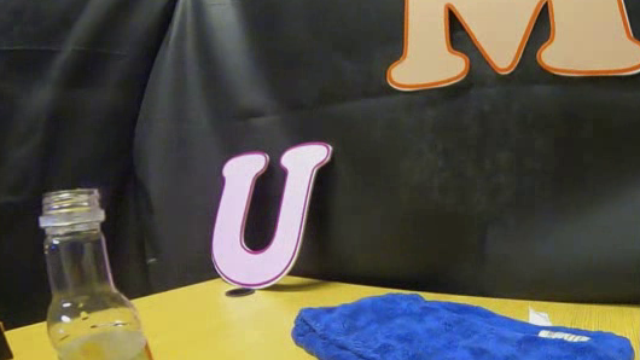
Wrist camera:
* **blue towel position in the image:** (460,358)
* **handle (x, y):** not in the image
